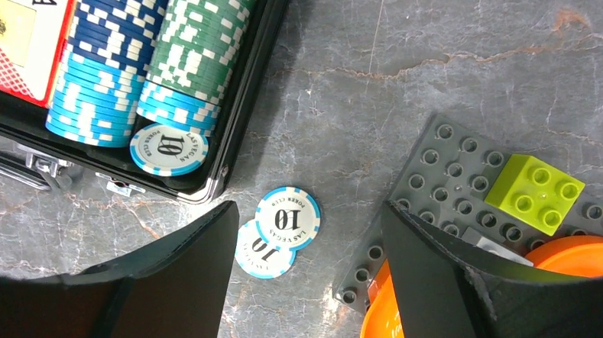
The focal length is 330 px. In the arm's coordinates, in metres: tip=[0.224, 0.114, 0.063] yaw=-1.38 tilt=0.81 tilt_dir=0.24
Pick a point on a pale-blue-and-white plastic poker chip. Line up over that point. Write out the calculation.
Pale-blue-and-white plastic poker chip: at (288, 213)
Spot straight below the gripper: (316, 189)
Gap right in the picture ≈ -0.017 m
Gap up in the picture ≈ -0.014 m
Picture right, in the arm's axes = (cos(yaw), sin(yaw)) = (cos(-1.38), sin(-1.38)) = (0.190, -0.982)
Picture up, in the arm's axes = (-sin(yaw), cos(yaw)) = (0.982, 0.190)
Move = gap right × picture right + gap up × picture up = -0.017 × (0.190, -0.982) + (-0.014) × (0.982, 0.190) = (-0.017, 0.014) m
Goal = tip + move = (0.224, 0.114) + (-0.017, 0.014) = (0.207, 0.128) m
Distance to move = √((-0.017)² + 0.014²) = 0.022 m
Already lined up (within 0.02 m)? 0.022 ≥ 0.02, so no
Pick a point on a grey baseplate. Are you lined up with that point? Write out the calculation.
Grey baseplate: at (456, 160)
Spot straight below the gripper: (316, 189)
Gap right in the picture ≈ 0.081 m
Gap up in the picture ≈ 0.019 m
Picture right, in the arm's axes = (cos(yaw), sin(yaw)) = (cos(-1.38), sin(-1.38)) = (0.190, -0.982)
Picture up, in the arm's axes = (-sin(yaw), cos(yaw)) = (0.982, 0.190)
Move = gap right × picture right + gap up × picture up = 0.081 × (0.190, -0.982) + 0.019 × (0.982, 0.190) = (0.034, -0.076) m
Goal = tip + move = (0.224, 0.114) + (0.034, -0.076) = (0.258, 0.038) m
Distance to move = √(0.034² + (-0.076)²) = 0.083 m
Lined up (within 0.02 m)? 0.083 ≥ 0.02, so no
